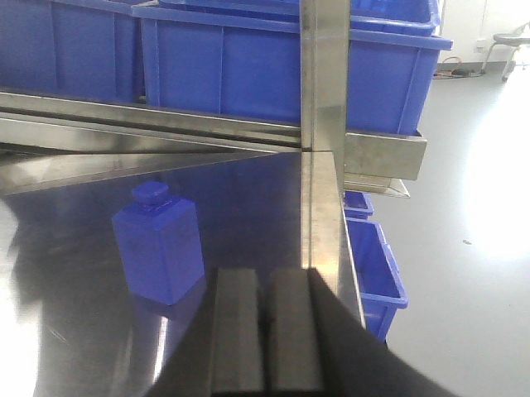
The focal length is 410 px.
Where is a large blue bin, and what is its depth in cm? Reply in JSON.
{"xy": [376, 305], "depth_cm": 96.6}
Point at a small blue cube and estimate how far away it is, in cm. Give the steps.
Location: (157, 227)
Opposite edges: (148, 182), (169, 304)
Size in pixels = √((169 - 148)² + (304 - 182)²) = 124 px
True size ≈ 9.3 cm
Distance = focal length × true size / size in pixels = 410 × 9.3 / 124 = 30.8 cm
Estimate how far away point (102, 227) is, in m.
0.416
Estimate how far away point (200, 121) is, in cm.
64.1
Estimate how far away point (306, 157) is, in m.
0.577
